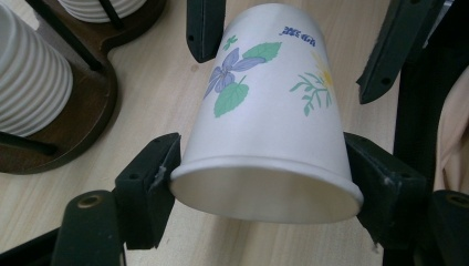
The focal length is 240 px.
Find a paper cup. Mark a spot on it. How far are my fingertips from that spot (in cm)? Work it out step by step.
Where the fingertips would meet: at (256, 146), depth ≈ 11.2 cm
Paper cup: at (262, 171), depth ≈ 5.4 cm
Forward = object depth − fingertip depth = 5.4 − 11.2 = -5.8 cm
Right of the fingertips ≈ -0.4 cm
Down from the fingertips ≈ 0.2 cm
Total distance = √(forward² + right² + down²) = √((-5.8)² + (-0.4)² + 0.2²) = 5.8 cm
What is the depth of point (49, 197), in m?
0.152
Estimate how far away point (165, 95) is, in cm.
17.5
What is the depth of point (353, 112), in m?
0.172
